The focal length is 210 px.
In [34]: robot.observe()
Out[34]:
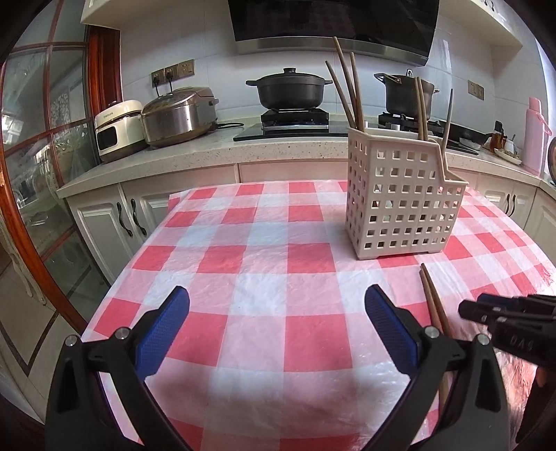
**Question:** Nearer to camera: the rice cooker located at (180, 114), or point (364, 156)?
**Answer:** Point (364, 156)

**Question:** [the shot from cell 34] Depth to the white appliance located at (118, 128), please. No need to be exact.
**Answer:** 61 cm

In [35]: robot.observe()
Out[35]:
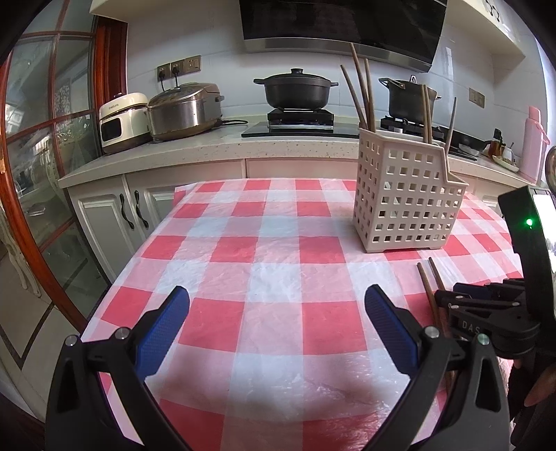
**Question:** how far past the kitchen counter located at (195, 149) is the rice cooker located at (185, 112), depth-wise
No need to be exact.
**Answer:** 14 cm

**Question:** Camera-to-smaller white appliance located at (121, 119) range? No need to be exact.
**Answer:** 60 cm

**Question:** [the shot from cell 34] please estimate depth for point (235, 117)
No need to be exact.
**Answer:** 93 cm

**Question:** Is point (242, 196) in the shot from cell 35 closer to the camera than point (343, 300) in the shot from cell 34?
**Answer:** Nope

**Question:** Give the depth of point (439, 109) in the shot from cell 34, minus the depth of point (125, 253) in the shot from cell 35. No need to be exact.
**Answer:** 12 cm

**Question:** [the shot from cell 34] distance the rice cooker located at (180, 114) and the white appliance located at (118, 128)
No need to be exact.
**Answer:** 30 cm

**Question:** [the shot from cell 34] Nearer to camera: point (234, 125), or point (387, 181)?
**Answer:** Point (387, 181)

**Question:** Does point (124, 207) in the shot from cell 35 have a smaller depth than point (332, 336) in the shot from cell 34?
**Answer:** Nope

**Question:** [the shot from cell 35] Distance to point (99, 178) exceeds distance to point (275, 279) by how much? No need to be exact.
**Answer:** 26 cm

